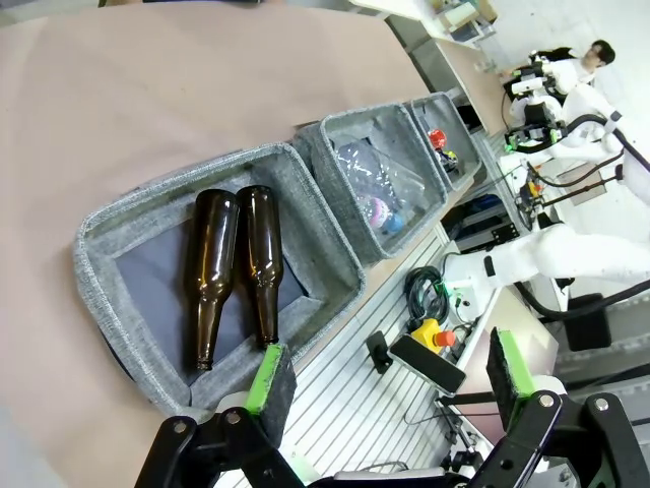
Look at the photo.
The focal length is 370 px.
distant one of the spot at x=290, y=451, the spot at x=495, y=321: the spot at x=495, y=321
closer to camera (the spot at x=409, y=366 vs the spot at x=150, y=291): the spot at x=150, y=291
est. distance the spot at x=290, y=451 to the spot at x=151, y=105: 57 cm
the spot at x=151, y=105 depth value: 42 cm
sensor-to-spot at x=290, y=225 distance: 49 cm
